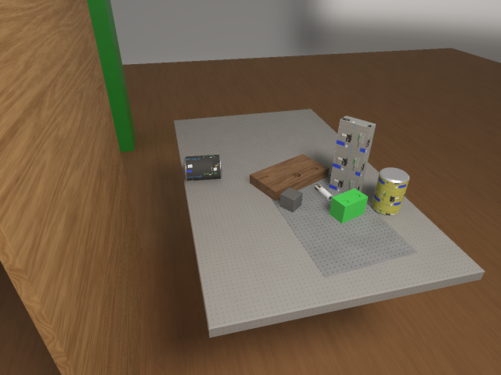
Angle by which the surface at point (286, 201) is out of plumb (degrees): 1°
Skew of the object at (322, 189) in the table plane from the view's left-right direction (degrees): 65°
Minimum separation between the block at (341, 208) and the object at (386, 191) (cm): 3.2 centimetres
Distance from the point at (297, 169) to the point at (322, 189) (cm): 11.1 centimetres
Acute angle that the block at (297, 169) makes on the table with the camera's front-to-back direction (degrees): 52°
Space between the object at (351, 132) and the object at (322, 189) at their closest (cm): 2.6 centimetres
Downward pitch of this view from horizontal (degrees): 33°
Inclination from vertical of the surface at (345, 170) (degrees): 0°
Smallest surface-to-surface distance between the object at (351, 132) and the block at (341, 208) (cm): 3.2 centimetres
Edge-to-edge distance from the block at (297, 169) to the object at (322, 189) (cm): 2.7 centimetres
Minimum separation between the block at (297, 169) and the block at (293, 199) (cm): 1.8 centimetres
